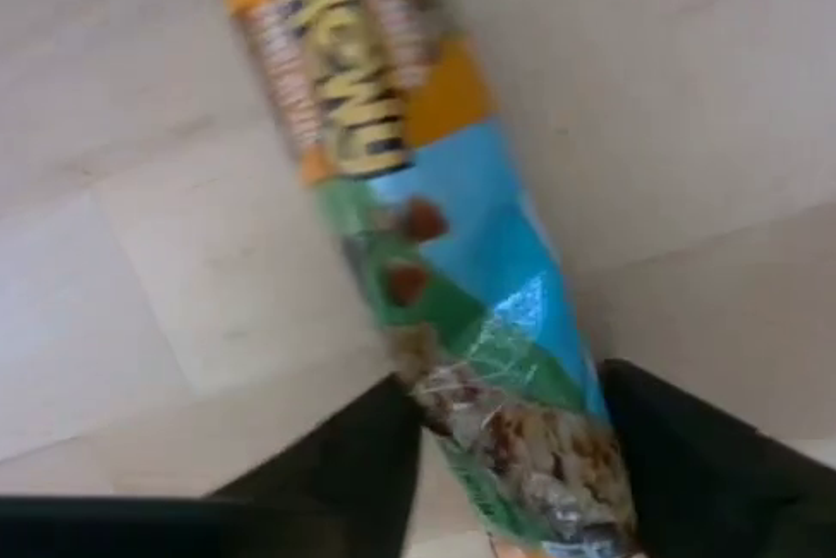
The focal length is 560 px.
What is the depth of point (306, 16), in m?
0.068
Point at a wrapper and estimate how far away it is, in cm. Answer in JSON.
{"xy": [357, 42], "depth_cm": 6.8}
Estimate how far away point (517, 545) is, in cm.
8.3
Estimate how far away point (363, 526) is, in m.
0.063
